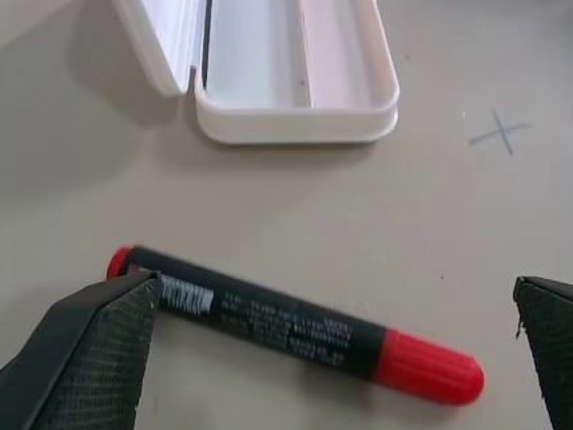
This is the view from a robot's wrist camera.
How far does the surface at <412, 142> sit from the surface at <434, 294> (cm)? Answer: They're about 7.5 cm apart.
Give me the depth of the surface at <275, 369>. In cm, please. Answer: About 16.2 cm.
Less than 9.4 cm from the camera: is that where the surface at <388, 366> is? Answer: No
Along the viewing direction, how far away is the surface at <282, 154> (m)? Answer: Around 0.217 m.
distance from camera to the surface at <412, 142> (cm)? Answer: Close to 22.5 cm.
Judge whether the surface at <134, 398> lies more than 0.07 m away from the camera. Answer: Yes
